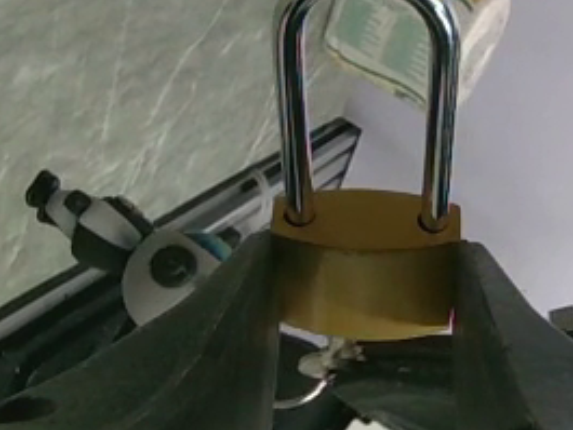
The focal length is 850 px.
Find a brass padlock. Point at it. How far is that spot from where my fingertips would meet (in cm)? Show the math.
Where the fingertips would meet: pixel (372, 250), depth ~ 14.9 cm
Brass padlock: pixel (362, 258), depth ~ 12.7 cm
Ahead = object depth - fingertip depth = 12.7 - 14.9 = -2.2 cm
Right of the fingertips ~ -0.1 cm
Down from the fingertips ~ -0.1 cm
Total distance = sqrt(ahead**2 + right**2 + down**2) = sqrt((-2.2)**2 + (-0.1)**2 + (-0.1)**2) = 2.2 cm
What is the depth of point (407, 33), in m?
0.551
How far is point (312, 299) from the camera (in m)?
0.132
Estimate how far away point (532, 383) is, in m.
0.083
